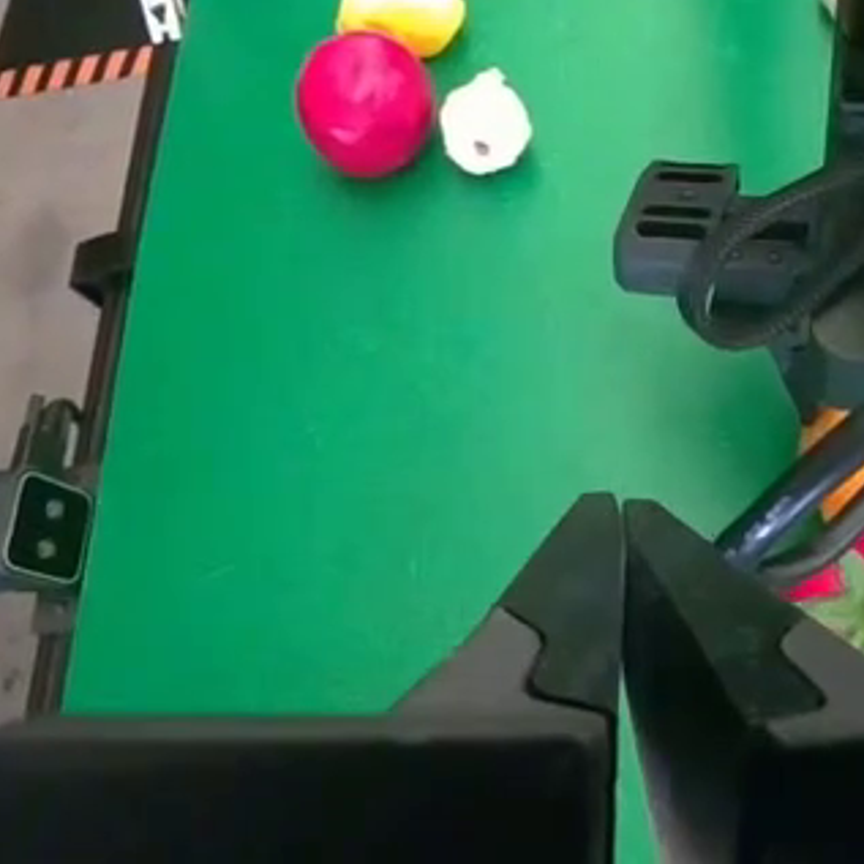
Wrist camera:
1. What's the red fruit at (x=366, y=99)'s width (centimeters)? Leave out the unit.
6.4
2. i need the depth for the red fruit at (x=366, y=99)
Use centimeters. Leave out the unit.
41.4
